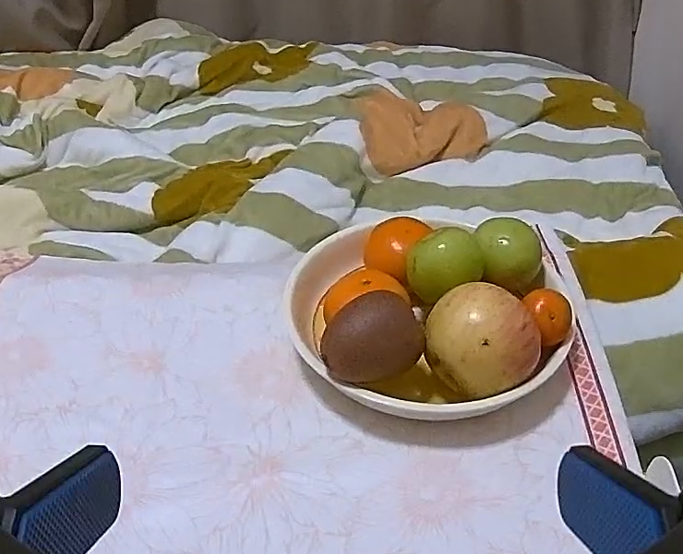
How far into the scene is point (x=261, y=344), counting from the camera?
a: 25 cm
b: 35 cm
c: 49 cm
Answer: c: 49 cm
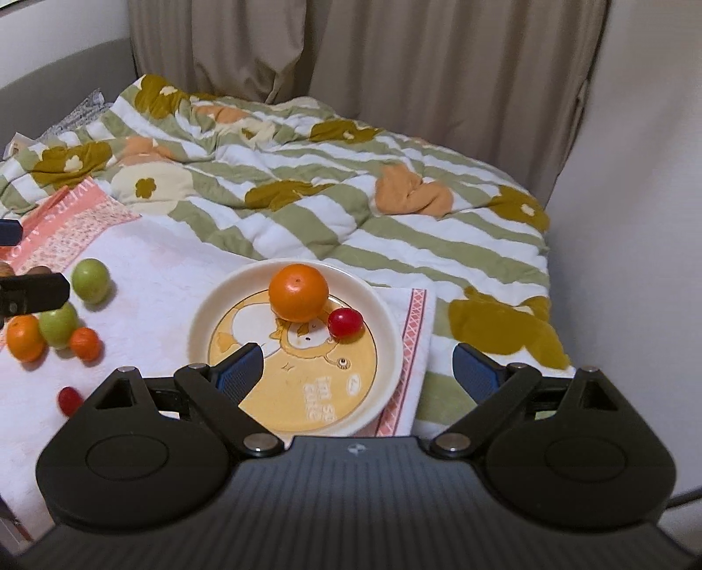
How far into the scene is point (x=401, y=292), counting from the camera?
a: 40 cm
b: 61 cm
c: 93 cm
Answer: a: 40 cm
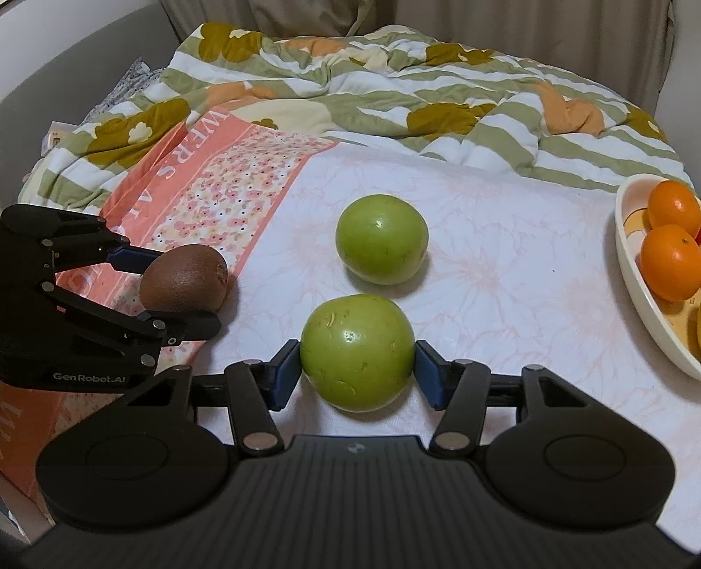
How far into the scene is point (x=374, y=210), counting from the camera?
a: 18 cm
b: 32 cm
c: 58 cm
Answer: a: 18 cm
